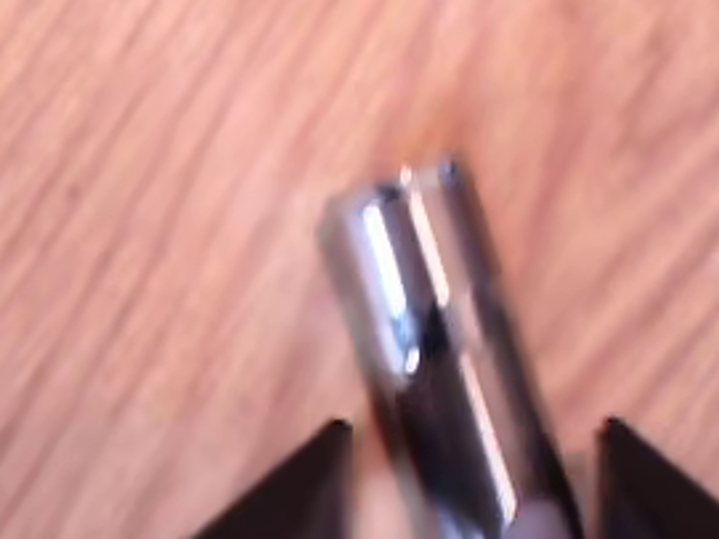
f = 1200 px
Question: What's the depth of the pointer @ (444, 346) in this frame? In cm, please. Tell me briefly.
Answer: From where the picture was taken, the pointer @ (444, 346) is about 12.9 cm away.

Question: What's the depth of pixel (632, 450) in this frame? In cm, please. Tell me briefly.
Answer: From where the picture was taken, pixel (632, 450) is about 12.1 cm away.

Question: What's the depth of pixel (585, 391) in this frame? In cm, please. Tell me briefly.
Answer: From where the picture was taken, pixel (585, 391) is about 14.9 cm away.

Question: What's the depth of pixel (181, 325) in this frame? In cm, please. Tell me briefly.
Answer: From where the picture was taken, pixel (181, 325) is about 13.7 cm away.

